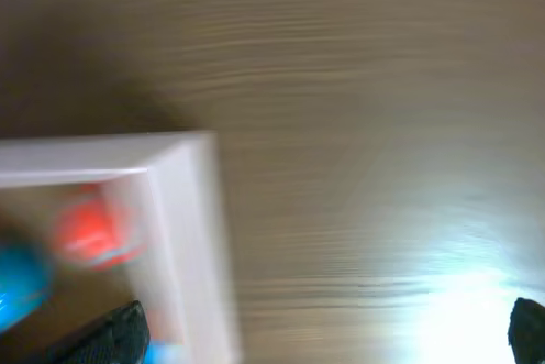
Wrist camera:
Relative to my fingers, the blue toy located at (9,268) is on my left.
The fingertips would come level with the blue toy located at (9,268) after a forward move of 13 cm.
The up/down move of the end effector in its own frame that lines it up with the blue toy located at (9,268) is 8 cm down.
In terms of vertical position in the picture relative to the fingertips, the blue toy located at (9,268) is further up.
